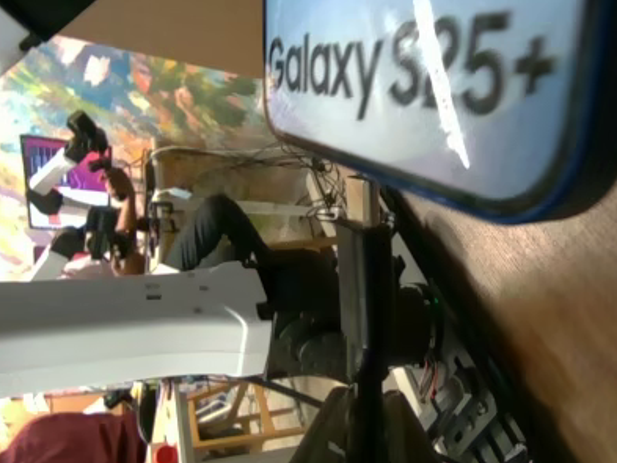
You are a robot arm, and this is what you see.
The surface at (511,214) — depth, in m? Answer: 0.043m
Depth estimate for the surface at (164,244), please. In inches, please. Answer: 82.8in
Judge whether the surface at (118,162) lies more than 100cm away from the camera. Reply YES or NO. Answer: YES
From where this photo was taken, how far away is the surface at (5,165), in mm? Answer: 2484mm
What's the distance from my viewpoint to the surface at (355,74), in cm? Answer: 6.7cm
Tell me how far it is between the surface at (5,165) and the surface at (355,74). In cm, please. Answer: 279.3cm
